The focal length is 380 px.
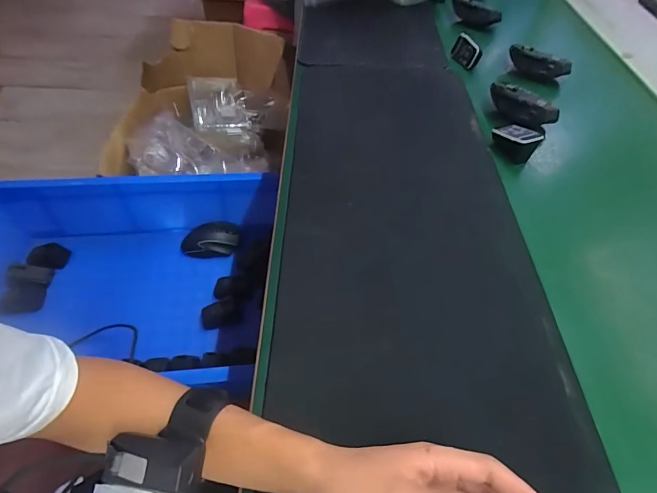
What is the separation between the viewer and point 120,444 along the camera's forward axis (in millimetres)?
272

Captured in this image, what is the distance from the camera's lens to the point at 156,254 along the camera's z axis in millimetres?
756

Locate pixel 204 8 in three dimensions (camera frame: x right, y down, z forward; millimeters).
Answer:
(-669, -1280, 2039)

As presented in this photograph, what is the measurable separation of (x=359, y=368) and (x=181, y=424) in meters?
0.200

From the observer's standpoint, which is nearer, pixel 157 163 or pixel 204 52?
pixel 157 163

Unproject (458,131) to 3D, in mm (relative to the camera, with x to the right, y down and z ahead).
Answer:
(200, -176, 581)

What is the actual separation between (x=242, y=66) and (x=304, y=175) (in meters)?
0.821

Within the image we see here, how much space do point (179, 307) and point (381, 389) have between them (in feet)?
1.391

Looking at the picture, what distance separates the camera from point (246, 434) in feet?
0.945

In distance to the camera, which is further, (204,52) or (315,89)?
(204,52)

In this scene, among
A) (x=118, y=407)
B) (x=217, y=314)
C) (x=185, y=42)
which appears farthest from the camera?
(x=185, y=42)

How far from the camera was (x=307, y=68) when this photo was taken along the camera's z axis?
2.332 ft

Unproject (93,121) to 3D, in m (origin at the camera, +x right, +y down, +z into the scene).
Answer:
(-1.052, -0.558, 1.693)

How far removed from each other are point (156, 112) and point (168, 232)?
48.5 cm

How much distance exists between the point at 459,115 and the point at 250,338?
50.1 cm

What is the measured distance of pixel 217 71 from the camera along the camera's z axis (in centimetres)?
118.9

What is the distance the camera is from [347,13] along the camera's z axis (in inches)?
31.14

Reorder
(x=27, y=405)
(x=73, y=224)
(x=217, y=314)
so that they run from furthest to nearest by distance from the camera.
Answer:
(x=73, y=224), (x=217, y=314), (x=27, y=405)

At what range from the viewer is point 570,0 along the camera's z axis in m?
0.933

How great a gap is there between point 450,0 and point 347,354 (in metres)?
0.814

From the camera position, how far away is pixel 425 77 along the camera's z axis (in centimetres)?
67.3

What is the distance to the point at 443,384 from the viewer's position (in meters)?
0.417

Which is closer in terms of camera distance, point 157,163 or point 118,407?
point 118,407
